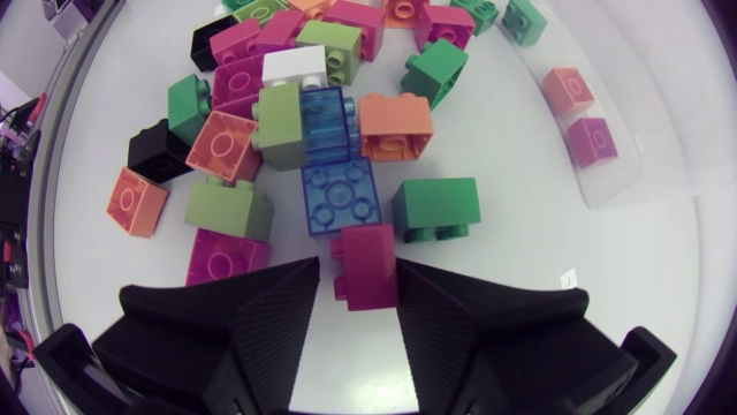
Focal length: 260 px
[request] Is the magenta brick seen at x=369, y=268 narrow enough for a 1.5 inches grip?
[reply] Yes.
[request] With the magenta brick seen at x=369, y=268 as the fixed target, is the blue brick seen at x=336, y=200 moved down or up in the image?
[reply] down
